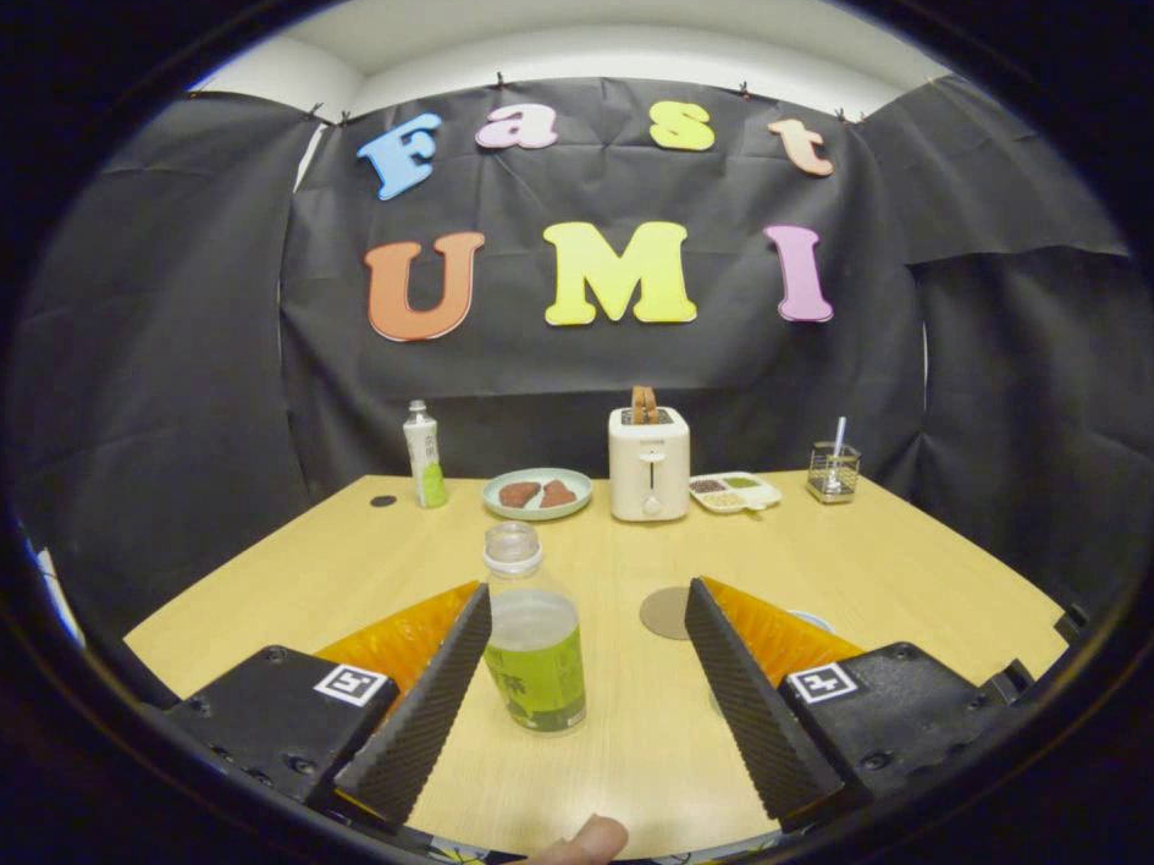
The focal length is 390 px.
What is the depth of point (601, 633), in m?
0.321
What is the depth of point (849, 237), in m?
0.798
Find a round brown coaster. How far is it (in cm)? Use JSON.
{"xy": [664, 604], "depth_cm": 36.6}
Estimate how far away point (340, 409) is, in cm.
82.4
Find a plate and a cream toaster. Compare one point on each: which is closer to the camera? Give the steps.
Plate: at (540, 475), depth ≈ 77.9 cm
Cream toaster: at (649, 445), depth ≈ 55.7 cm
Comparison: 55.7 < 77.9
Answer: cream toaster
